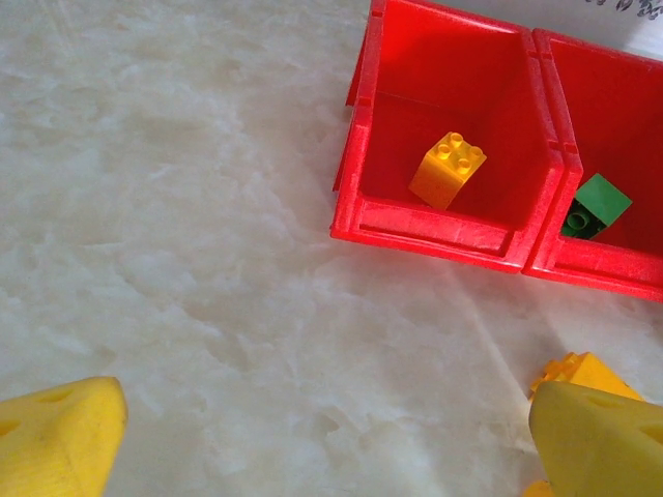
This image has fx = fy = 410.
If you ran np.flipud on the photo, which side would the yellow lego @ (452,161) appear on, right or left?
(A) left
(B) right
B
For the yellow lego @ (452,161) to have a smaller x coordinate than the green lego @ (599,204), which way must the x-axis increase across the image: left or right?
(A) left
(B) right
B
For the shortest reach from an image edge to the green lego @ (599,204), should the arm enter from the left or right edge?
(A) right
(B) left
A
